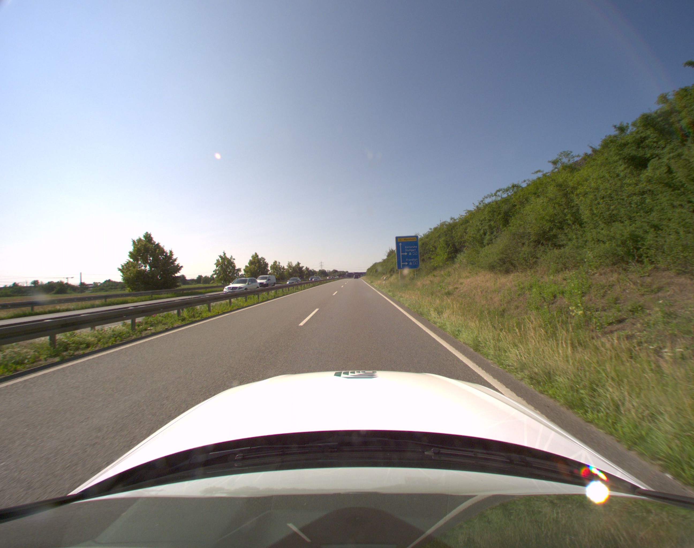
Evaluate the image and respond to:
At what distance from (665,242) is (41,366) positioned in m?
12.5

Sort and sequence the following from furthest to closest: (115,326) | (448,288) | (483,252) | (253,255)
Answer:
(253,255), (448,288), (483,252), (115,326)

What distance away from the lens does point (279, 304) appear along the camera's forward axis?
45.4ft

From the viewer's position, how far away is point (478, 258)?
48.8 ft

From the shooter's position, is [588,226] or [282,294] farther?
[282,294]

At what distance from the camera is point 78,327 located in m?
5.85

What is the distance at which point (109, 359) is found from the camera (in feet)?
16.2

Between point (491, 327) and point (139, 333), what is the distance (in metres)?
9.10

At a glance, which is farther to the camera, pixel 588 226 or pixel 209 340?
pixel 588 226

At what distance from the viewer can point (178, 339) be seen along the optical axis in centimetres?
632

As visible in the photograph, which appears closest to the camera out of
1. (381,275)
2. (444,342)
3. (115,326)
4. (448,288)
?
(444,342)

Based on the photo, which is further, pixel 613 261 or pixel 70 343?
pixel 613 261

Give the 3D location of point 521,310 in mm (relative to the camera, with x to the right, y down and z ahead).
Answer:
(5497, 1222, 8428)

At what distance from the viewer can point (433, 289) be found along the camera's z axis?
1853 cm

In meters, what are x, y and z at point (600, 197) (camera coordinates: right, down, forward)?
(7.46, -2.21, 7.80)

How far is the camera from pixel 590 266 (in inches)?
304

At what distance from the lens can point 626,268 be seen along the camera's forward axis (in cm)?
677

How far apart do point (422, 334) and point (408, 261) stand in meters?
22.6

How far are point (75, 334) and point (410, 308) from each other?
1050cm

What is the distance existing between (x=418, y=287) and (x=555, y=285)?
13.3 meters

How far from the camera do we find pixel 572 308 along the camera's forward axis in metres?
6.10

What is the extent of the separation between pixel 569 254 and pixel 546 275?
43.2 inches

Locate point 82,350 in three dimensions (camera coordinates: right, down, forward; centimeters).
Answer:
(-610, 174, 588)
